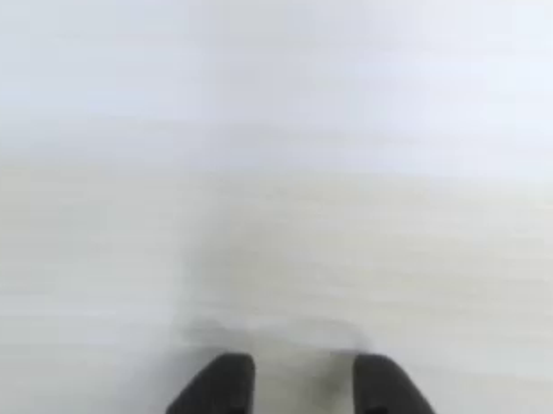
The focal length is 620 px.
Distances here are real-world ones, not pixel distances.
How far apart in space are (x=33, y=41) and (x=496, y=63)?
9.7 centimetres

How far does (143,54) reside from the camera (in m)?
0.128

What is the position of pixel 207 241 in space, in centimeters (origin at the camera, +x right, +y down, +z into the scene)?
(-1.5, 0.7, 13.1)

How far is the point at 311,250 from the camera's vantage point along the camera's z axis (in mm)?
131

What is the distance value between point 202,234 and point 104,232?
0.021 m

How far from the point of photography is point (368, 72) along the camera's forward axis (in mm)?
129

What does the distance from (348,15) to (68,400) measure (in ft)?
0.332

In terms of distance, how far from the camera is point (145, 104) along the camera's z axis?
12.9 centimetres

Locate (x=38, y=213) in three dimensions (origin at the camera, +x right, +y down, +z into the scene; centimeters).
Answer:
(-5.1, 0.1, 13.0)

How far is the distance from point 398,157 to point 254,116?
0.103 ft

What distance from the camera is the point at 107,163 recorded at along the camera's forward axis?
0.129 m

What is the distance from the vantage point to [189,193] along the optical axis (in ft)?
0.427

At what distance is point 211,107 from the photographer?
5.09 inches

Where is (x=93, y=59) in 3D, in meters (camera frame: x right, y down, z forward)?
(-0.039, -0.031, 0.128)

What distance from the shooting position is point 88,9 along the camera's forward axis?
12.7 centimetres

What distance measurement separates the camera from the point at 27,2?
0.127m

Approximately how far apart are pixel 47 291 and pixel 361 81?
0.080 m

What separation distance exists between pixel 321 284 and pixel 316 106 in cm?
3.8
